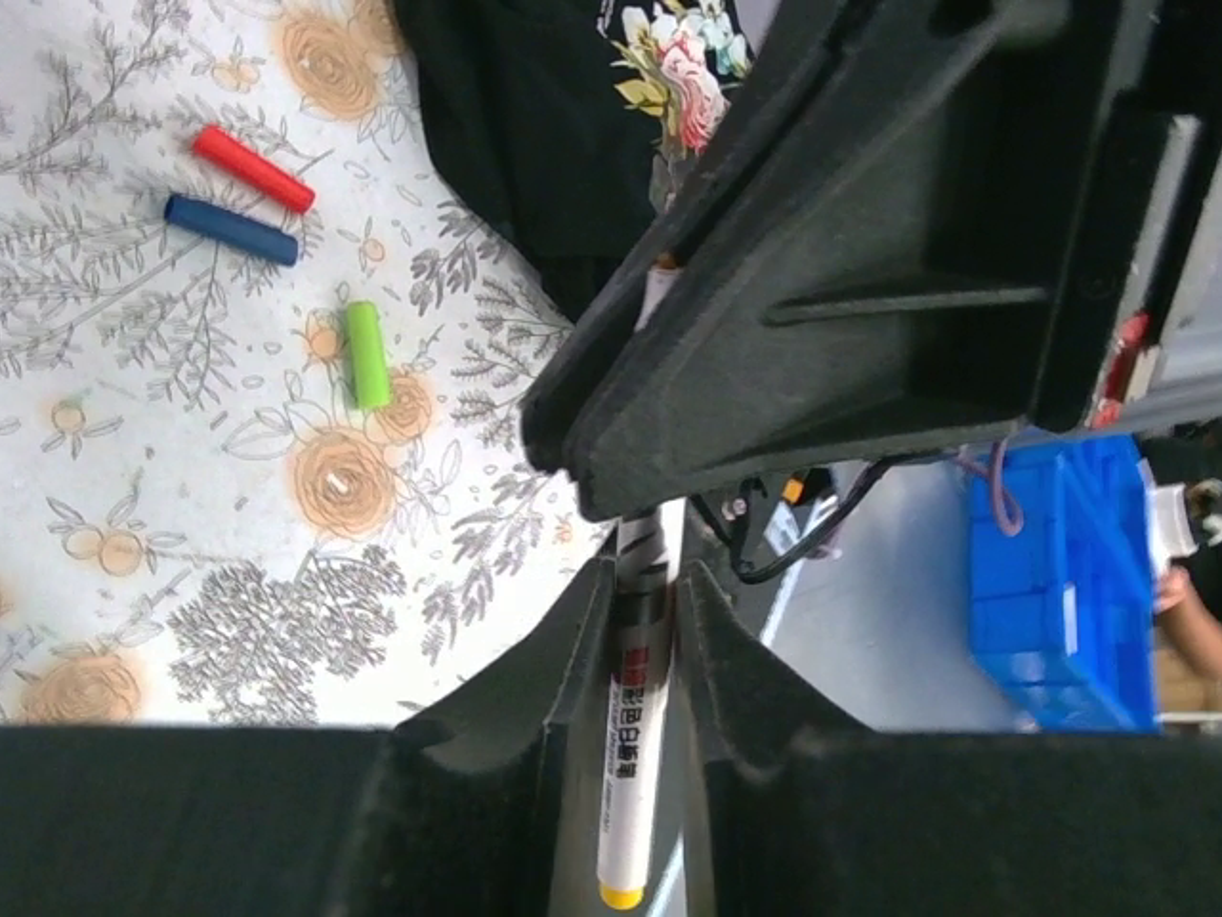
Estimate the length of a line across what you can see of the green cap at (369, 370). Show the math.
Real size ~ 4.0 cm
Edge pixels: (360, 303), (375, 407)
Apparent size = sqrt((375 - 360)**2 + (407 - 303)**2) = 105 px
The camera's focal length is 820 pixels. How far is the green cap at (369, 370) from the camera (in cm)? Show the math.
Depth = focal length * real size / apparent size = 820 * 4.0 / 105 = 31.2 cm
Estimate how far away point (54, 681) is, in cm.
22.3
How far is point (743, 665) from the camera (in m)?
0.092
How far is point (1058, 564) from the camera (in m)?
0.709
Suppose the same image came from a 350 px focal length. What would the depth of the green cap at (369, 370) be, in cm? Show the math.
Depth = focal length * real size / apparent size = 350 * 4.0 / 105 = 13.3 cm
